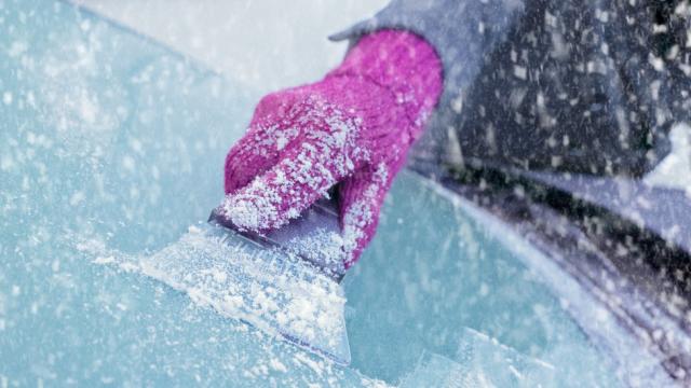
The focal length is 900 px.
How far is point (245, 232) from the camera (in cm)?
42.1
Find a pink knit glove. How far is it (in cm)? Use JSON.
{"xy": [335, 138], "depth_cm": 46.1}
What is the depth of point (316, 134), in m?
0.457
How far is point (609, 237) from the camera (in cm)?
63.3
